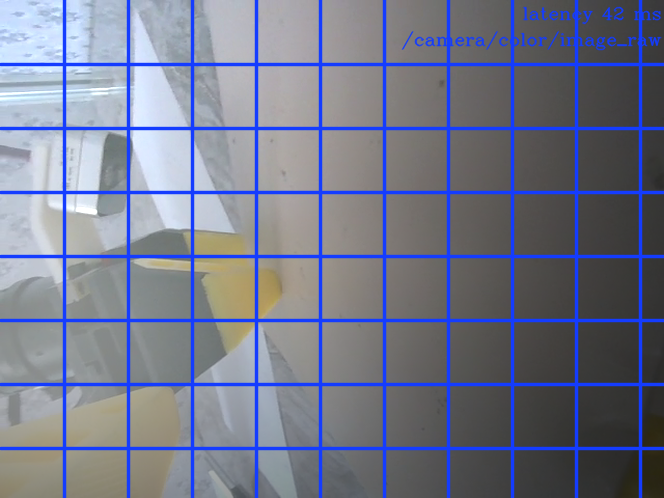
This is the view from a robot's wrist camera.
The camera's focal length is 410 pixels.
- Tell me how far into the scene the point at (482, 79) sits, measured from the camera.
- Looks like 0.119 meters.
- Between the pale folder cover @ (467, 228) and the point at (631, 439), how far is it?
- Approximately 0.079 meters.
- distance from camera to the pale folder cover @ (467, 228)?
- Estimated at 0.138 meters.
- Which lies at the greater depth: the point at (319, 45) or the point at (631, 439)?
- the point at (319, 45)
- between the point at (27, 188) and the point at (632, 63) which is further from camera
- Looks like the point at (27, 188).
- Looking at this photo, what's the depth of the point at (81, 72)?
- Around 0.737 meters.
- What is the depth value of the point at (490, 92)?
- Roughly 0.118 meters from the viewpoint.
